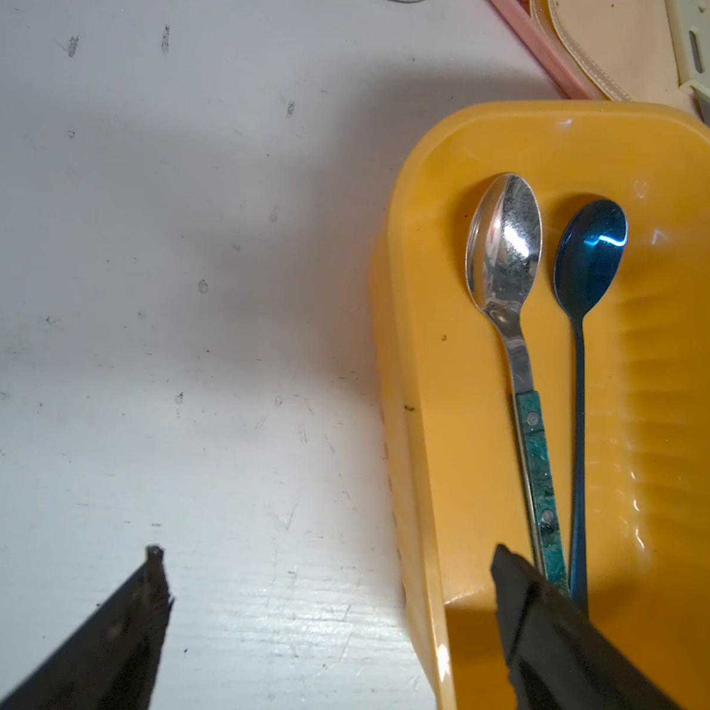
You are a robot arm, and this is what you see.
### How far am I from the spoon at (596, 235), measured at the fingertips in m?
approx 0.198 metres

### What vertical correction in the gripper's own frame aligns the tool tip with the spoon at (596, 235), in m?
up by 0.045 metres

